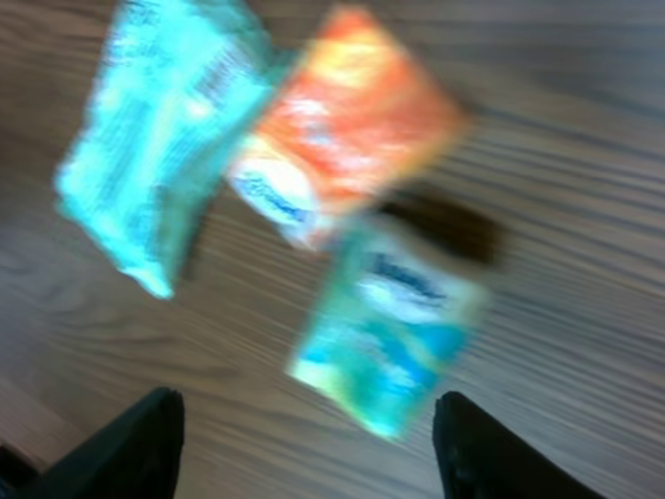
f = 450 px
**Estimate how far from the lens the surface at (187, 301) is. A rough figure will do. Write numbers in words.**
Two hundred thirty-eight millimetres.

**Quick one: depth of the surface at (593, 167)? A rough figure will do. Write numbers in words.**
One hundred forty-five millimetres.

**Could you figure out which of the surface at (516, 153) and the surface at (136, 307) is farther away?**
The surface at (136, 307).

**Which is closer to the camera if you compare the surface at (202, 240) and the surface at (92, 286)?**
The surface at (202, 240).

**The surface at (492, 386) is how far from the camera? A rough figure will do. Write numbers in words.**
One hundred seventy-nine millimetres.

**Estimate the real-world distance between the surface at (187, 301) and the surface at (593, 167). A rough figure will do. Write numbers in words.**
One hundred ninety-three millimetres.

**Tell me the distance between the surface at (202, 240) and the surface at (136, 307). A rough figure will do. Write numbers in words.**
Seventy-three millimetres.

